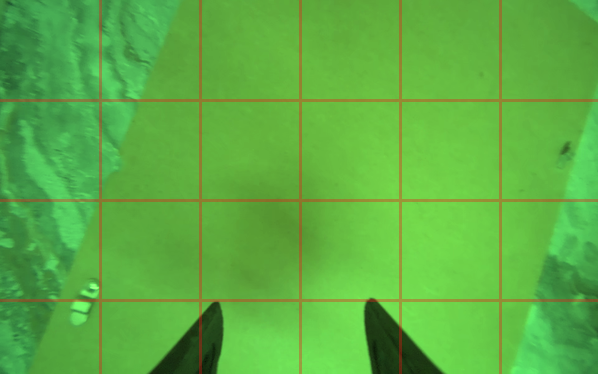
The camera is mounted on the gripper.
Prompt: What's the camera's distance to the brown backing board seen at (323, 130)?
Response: The depth is 0.136 m.

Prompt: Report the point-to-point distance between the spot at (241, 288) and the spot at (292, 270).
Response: Roughly 0.033 m in a straight line.

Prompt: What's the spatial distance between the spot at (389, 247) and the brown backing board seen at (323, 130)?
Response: I get 0.087 m.

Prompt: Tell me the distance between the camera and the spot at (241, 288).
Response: It's 0.128 m away.

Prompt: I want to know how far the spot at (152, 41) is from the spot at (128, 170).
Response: Best guess: 0.071 m.

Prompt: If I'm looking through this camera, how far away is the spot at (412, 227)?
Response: Roughly 0.146 m.

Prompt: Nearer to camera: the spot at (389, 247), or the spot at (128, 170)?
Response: The spot at (128, 170), by the look of it.

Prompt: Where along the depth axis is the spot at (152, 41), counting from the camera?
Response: About 0.120 m.

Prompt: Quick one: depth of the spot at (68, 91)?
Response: Approximately 0.114 m.

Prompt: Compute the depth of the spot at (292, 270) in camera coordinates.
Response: It's about 0.133 m away.

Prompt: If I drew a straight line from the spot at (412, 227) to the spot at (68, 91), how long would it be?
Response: Best guess: 0.221 m.

